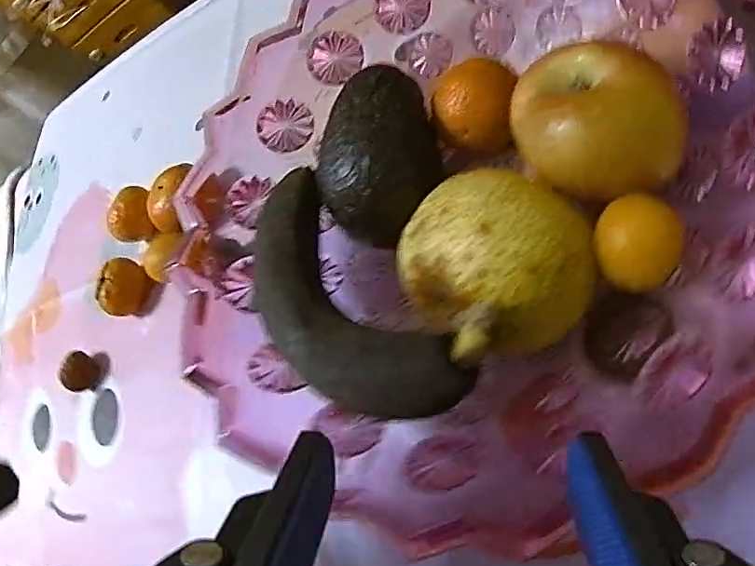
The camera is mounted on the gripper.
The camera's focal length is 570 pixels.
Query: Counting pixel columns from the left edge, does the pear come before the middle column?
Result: no
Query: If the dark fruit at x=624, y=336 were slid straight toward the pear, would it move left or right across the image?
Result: left
